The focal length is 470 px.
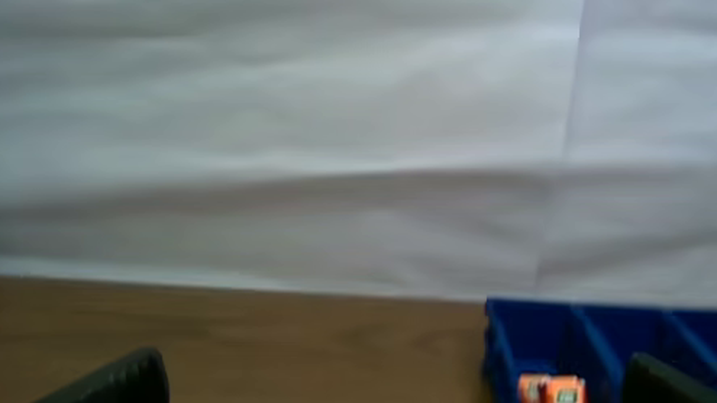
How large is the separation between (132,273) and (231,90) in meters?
0.31

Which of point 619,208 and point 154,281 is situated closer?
point 619,208

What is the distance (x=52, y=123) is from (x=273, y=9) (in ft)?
1.08

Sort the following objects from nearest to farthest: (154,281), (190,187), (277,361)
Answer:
(277,361)
(190,187)
(154,281)

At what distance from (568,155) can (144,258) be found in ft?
1.95

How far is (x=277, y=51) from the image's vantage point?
1.912 ft

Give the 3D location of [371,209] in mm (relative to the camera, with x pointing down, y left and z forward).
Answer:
(11, -18, 626)

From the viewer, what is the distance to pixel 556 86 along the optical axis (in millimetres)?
562

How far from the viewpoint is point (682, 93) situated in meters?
0.56

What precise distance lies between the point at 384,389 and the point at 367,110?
32.8 cm

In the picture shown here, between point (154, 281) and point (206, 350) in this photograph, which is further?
point (154, 281)

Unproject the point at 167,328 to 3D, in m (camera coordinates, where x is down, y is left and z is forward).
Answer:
(0.157, 0.236, 0.590)

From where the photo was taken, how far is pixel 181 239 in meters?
0.67

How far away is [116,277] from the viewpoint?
69.4 centimetres

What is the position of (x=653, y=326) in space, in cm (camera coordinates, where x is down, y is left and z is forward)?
(13.9, -32.7, 49.7)

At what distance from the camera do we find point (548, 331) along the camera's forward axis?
0.51 m

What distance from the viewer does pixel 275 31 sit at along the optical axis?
57.6cm

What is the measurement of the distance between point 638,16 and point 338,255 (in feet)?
1.57

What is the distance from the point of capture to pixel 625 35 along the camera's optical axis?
545 mm

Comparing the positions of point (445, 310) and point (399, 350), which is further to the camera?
point (445, 310)

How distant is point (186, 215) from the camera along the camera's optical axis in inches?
25.67

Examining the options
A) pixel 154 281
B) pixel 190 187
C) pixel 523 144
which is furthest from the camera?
pixel 154 281

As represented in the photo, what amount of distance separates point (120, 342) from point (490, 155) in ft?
1.64
